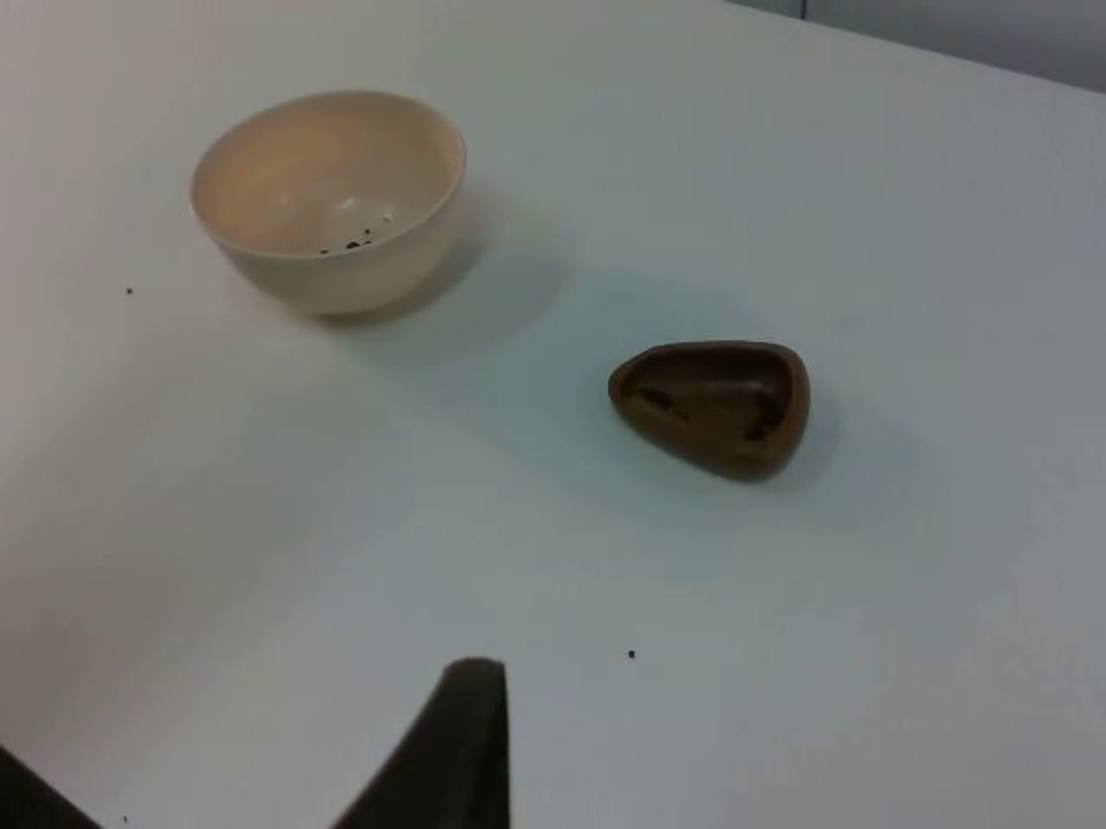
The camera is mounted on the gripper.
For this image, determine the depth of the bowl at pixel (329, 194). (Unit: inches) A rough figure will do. approx. 25 in
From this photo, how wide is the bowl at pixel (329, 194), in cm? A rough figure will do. approx. 14 cm
